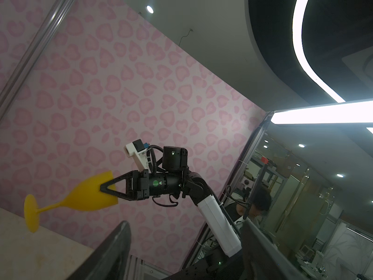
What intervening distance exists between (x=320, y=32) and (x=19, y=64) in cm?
237.6

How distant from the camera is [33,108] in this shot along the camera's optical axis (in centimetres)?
64.2

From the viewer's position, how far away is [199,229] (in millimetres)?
823

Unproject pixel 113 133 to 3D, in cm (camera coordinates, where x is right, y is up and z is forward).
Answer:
(-33.9, 2.7, 71.7)

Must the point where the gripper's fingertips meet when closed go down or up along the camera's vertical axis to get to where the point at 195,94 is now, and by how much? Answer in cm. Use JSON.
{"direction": "up", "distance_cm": 26.0}

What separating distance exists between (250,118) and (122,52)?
2.260 feet

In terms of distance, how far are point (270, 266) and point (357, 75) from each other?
2.495 metres

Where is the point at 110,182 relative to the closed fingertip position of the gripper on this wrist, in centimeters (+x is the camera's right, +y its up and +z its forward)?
(-18.0, -4.5, 27.9)

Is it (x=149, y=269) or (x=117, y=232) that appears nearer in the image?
(x=117, y=232)

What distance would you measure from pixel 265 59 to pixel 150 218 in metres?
2.309

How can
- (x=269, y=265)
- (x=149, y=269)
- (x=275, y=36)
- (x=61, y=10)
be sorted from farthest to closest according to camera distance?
(x=275, y=36) → (x=149, y=269) → (x=61, y=10) → (x=269, y=265)

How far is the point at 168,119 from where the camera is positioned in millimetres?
765

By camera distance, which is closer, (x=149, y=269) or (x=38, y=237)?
(x=38, y=237)

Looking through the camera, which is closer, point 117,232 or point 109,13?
point 117,232

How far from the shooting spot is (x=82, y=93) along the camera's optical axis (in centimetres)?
67.7

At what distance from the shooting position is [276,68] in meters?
2.226

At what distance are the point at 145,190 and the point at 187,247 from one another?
2.009 ft

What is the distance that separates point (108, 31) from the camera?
0.680 metres

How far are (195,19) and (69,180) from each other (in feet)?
7.518

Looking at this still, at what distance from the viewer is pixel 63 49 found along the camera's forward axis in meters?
0.647

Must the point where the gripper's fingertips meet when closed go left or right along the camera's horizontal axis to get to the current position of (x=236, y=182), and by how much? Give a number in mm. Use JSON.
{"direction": "right", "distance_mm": 253}

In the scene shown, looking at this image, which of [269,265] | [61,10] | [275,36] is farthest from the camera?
[275,36]

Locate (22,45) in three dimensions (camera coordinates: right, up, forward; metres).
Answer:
(-0.611, 0.330, 0.573)

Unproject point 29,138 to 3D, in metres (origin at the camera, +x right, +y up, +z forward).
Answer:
(-0.659, 0.007, 0.646)

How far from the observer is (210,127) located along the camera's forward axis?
0.805 metres

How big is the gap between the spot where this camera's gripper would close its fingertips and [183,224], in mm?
796

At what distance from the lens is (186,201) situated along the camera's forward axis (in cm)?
80.3
